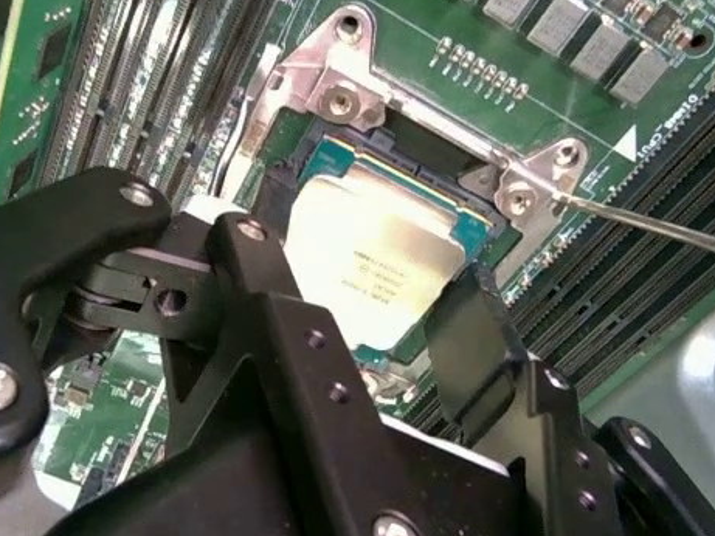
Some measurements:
<question>farther from camera: the point at 0,146 or the cpu at 368,248?</question>
<answer>cpu at 368,248</answer>
<question>If I'm looking through this camera, how far away is the thin metal locking lever at 678,237 (cm)?</question>
<answer>11.0</answer>
<question>What's the camera depth reading for the point at 484,61 (cm)?</question>
<answer>12.9</answer>
